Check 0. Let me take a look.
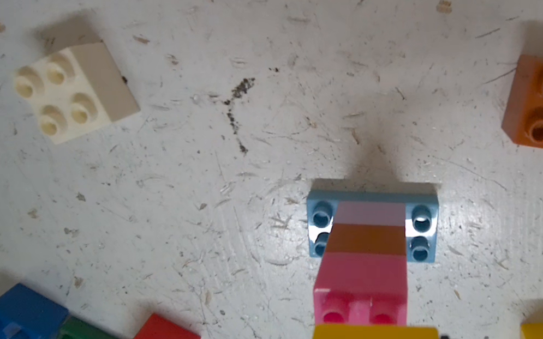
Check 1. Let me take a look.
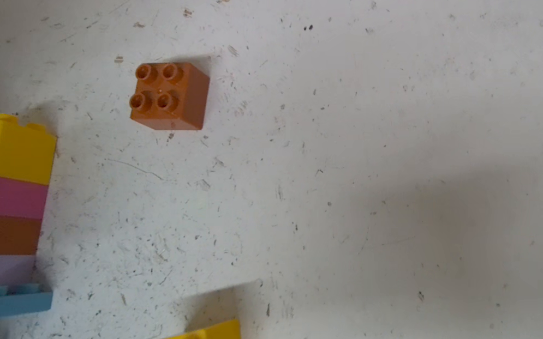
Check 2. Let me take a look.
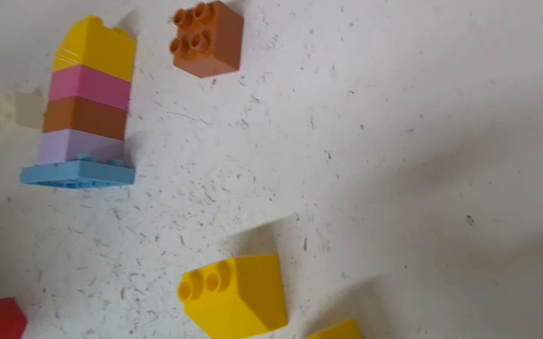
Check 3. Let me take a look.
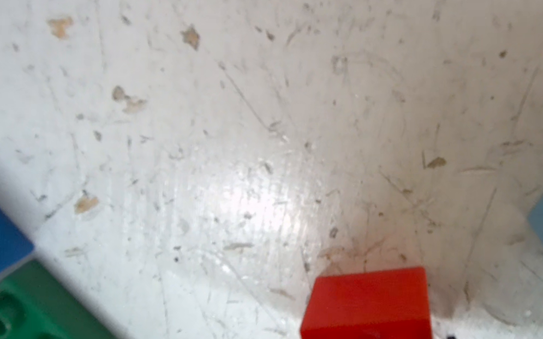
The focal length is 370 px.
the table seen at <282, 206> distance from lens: 103 mm
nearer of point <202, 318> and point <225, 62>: point <225, 62>
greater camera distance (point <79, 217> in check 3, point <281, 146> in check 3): point <79, 217> in check 3
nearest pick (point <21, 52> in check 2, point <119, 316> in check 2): point <119, 316> in check 2
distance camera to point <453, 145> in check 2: 140 mm
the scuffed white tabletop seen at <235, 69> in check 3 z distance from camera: 95 mm
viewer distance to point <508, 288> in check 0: 173 mm
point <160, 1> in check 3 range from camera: 95 mm
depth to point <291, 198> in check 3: 101 mm
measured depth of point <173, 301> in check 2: 228 mm
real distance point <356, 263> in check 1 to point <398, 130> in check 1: 70 mm
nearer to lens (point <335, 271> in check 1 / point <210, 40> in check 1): point <335, 271> in check 1
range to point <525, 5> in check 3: 70 mm
